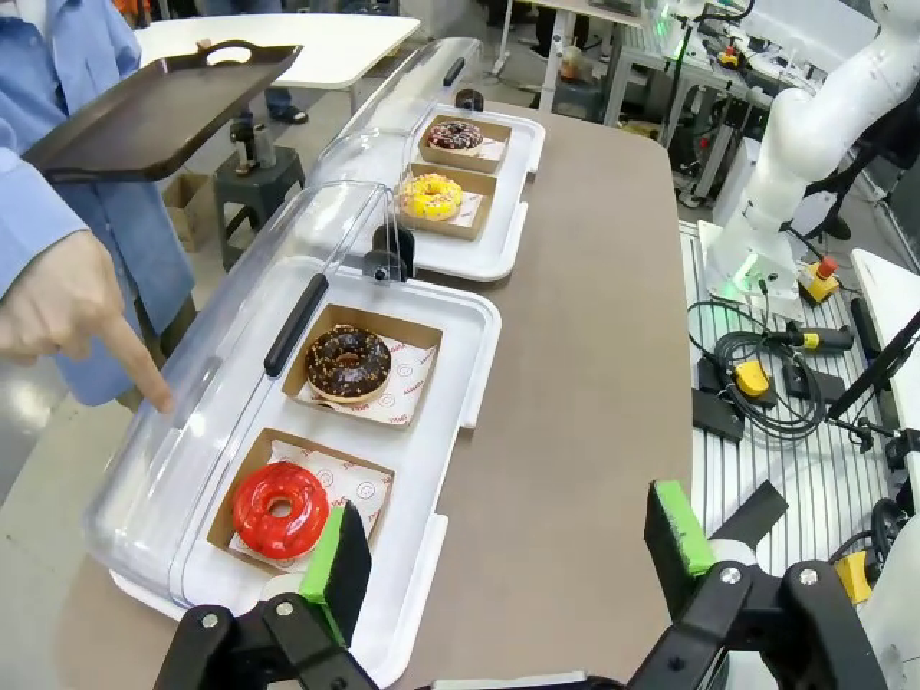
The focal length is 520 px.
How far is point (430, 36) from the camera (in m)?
3.584
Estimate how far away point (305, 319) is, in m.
0.367
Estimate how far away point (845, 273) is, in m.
2.186
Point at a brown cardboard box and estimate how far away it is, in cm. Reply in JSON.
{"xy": [260, 453], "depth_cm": 48.6}
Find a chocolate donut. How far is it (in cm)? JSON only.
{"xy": [350, 360], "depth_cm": 54.9}
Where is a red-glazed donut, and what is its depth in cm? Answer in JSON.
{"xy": [279, 538], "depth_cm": 41.8}
